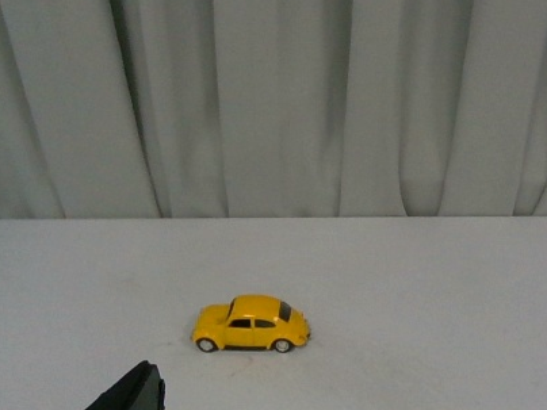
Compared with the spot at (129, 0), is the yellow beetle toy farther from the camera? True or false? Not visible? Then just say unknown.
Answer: False
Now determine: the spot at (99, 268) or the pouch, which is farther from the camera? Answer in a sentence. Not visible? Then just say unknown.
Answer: unknown
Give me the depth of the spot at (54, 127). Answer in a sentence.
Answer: I'd estimate 25.0 inches.
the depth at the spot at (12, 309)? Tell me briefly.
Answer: Looks like 22.4 inches.
